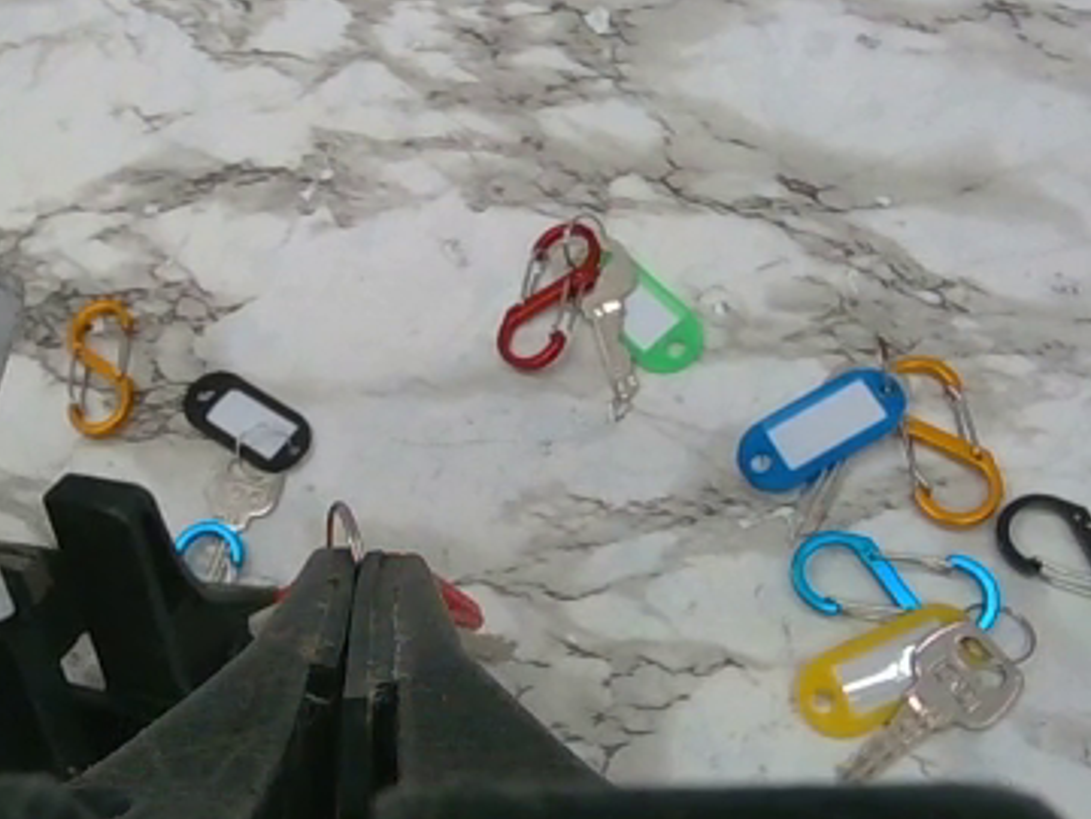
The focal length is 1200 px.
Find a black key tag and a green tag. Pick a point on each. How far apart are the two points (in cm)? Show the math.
Black key tag: at (225, 407), depth ≈ 38.6 cm
Green tag: at (659, 329), depth ≈ 36.1 cm
Offset across the image ≈ 13.7 cm
Depth offset = 38.6 - 36.1 = 2.5 cm
Distance = sqrt(offset across the image^2 + depth offset^2) = sqrt(13.7^2 + 2.5^2) = 13.9 cm
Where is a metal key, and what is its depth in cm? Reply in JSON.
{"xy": [968, 680], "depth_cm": 29.7}
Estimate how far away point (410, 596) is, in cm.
12.4
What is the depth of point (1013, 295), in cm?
34.1
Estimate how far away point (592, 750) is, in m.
0.317
